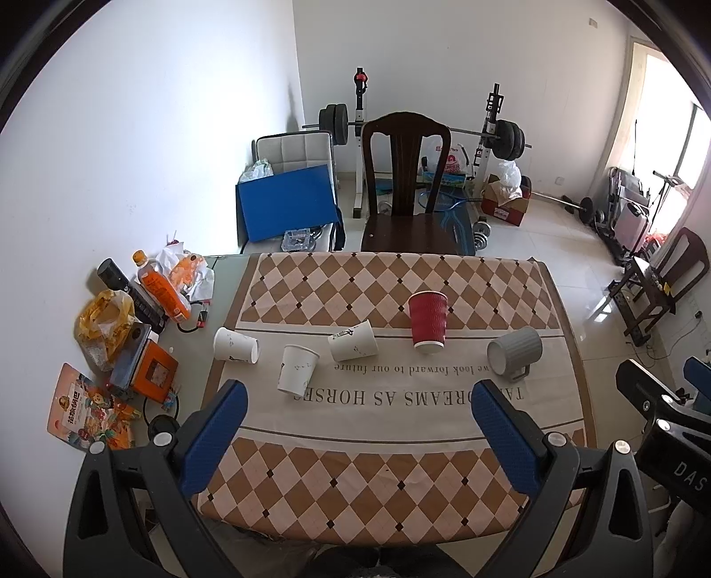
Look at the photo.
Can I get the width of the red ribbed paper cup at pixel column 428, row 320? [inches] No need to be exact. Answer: Maybe 3 in.
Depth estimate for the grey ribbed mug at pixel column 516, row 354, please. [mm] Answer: I'd estimate 475 mm.
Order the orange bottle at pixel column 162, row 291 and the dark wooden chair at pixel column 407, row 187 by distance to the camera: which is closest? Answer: Going with the orange bottle.
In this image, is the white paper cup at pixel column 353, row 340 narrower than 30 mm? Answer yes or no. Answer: no
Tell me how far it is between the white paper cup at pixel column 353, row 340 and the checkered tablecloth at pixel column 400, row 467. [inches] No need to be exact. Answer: Around 10 in.
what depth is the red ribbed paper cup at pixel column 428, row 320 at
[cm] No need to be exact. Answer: Somewhere near 54 cm.
